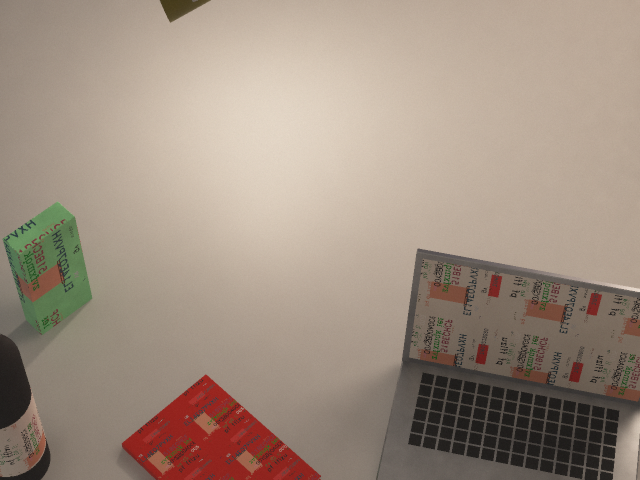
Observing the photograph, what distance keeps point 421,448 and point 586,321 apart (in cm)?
26.7

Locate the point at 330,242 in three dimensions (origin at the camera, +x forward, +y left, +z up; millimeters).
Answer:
(1936, -15, -4)

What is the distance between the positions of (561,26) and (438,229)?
0.490m

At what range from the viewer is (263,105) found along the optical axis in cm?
210.2

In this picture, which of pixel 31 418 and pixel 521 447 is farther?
pixel 521 447

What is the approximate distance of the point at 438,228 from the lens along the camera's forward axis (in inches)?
76.92

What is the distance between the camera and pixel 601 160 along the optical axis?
6.689 ft

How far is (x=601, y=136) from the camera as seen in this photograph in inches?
81.47

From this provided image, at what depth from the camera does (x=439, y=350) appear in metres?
1.770

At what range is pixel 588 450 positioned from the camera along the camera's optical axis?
67.56 inches

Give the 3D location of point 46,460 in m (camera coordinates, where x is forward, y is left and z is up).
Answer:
(1.692, 0.348, -0.281)

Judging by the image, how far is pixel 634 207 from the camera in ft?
6.504

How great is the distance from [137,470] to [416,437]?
362 millimetres

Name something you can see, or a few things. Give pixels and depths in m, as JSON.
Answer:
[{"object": "box", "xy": [48, 267], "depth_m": 1.747}]

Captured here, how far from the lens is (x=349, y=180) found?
200.8cm

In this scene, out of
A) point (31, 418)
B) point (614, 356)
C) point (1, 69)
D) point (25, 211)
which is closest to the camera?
point (31, 418)

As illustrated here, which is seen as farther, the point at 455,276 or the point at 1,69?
the point at 1,69

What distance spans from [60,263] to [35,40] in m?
0.569
